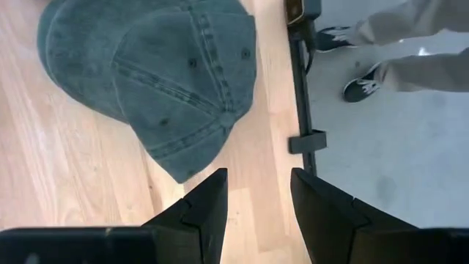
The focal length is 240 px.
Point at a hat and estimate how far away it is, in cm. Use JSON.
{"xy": [150, 59], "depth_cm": 24.6}
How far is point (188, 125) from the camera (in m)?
0.26
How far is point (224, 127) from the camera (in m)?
0.27
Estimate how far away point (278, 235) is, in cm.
37.4
